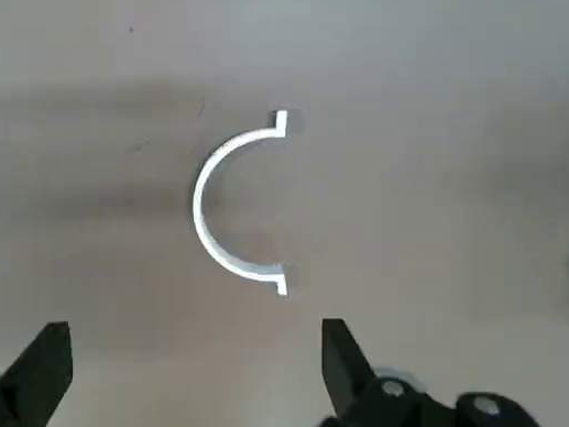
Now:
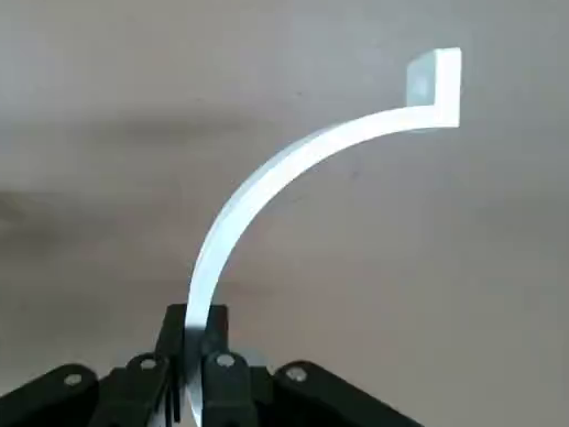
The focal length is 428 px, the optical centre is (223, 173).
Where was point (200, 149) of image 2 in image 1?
[26, 98]
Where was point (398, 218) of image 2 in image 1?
[241, 165]
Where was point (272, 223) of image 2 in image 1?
[111, 175]
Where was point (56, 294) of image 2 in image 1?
out of view
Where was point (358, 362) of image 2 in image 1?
[213, 313]
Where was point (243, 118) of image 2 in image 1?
[68, 62]
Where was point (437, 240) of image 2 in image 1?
[282, 186]
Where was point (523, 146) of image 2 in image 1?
[361, 86]
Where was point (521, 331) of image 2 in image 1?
[370, 274]
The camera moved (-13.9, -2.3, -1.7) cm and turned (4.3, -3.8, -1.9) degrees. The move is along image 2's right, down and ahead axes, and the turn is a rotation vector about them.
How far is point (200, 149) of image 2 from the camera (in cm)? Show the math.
In image 1: (26, 98)
Lens distortion: small
Without the rotation = (26, 98) rotated by (-4.3, 3.8, 1.9) degrees = (63, 127)
Disparity in x = 63 - 200 = -137 px
Pixels from centre = 63 - 223 = -160 px
Depth = (focal length * move right - pixels from centre * move ahead) / disparity = (428 * (-13.9) - (-160) * (-1.7)) / (-137) = (-5949.2 - 272) / (-137) = -6221.2 / (-137) = 45.4 cm
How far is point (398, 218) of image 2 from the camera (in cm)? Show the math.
In image 1: (241, 165)
Lens distortion: small
Without the rotation = (241, 165) rotated by (-4.3, 3.8, 1.9) degrees = (269, 198)
Disparity in x = 269 - 398 = -129 px
Pixels from centre = 269 - 223 = 46 px
Depth = (focal length * move right - pixels from centre * move ahead) / disparity = (428 * (-13.9) - 46 * (-1.7)) / (-129) = (-5949.2 - (-78.2)) / (-129) = -5871 / (-129) = 45.5 cm
